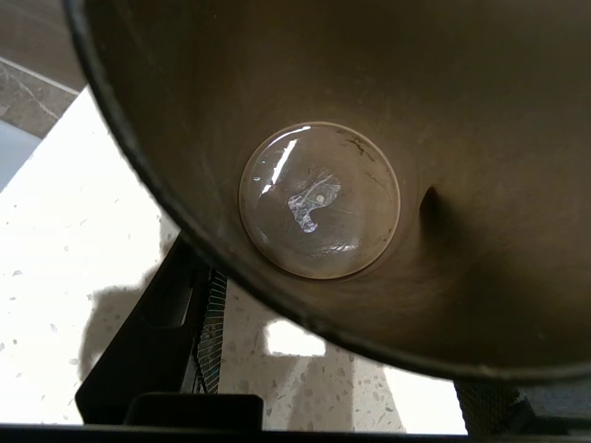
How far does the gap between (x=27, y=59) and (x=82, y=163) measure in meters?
0.420

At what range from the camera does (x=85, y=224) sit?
0.176 m

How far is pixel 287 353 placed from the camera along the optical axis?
16.7 cm

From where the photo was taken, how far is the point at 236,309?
0.170m

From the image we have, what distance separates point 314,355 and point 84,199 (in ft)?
0.401

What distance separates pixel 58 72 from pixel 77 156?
0.384 metres

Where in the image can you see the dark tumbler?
[395, 184]

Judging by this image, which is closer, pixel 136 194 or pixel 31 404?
pixel 31 404

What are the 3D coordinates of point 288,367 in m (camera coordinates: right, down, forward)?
(-0.003, 0.060, 0.165)

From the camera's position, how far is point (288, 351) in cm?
16.7

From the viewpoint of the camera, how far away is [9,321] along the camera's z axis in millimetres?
160

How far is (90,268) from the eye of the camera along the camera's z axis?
17.0 cm

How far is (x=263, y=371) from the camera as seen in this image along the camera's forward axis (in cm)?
16.4

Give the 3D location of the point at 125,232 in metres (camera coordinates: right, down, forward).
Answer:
(-0.074, 0.005, 0.176)

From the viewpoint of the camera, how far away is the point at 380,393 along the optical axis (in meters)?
0.165

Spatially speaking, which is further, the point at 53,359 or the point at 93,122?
the point at 93,122

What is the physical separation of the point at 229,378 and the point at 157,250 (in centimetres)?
6.2
